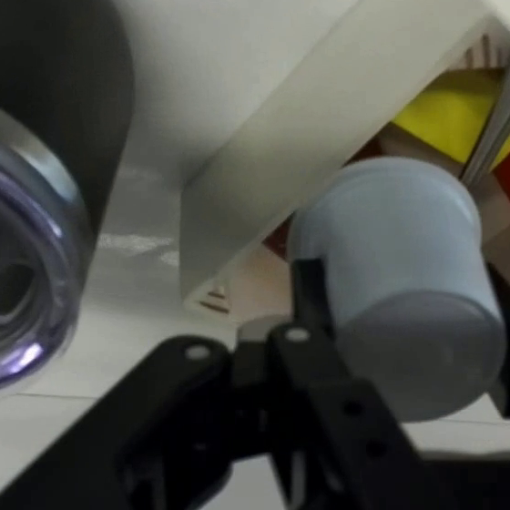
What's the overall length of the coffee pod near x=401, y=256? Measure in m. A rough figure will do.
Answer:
~0.07 m
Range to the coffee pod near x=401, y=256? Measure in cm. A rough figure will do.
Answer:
~15 cm
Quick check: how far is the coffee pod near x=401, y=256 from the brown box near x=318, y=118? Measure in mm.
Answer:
~80 mm
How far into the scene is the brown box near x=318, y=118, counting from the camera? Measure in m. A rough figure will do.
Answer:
~0.21 m
